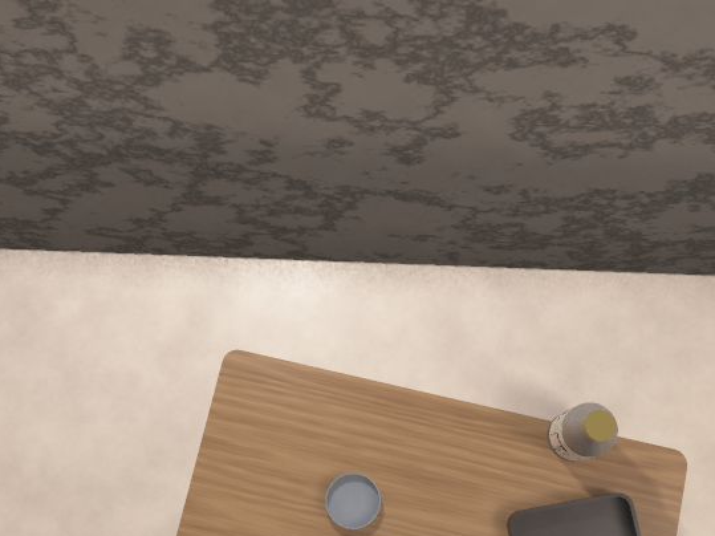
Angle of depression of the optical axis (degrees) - 75 deg
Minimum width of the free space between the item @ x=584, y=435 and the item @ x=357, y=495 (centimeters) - 19 cm
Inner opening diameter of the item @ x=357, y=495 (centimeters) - 6 cm
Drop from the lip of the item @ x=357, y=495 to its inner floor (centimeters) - 1 cm
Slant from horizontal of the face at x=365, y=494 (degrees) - 0 deg
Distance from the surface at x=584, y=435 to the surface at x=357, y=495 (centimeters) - 25 cm
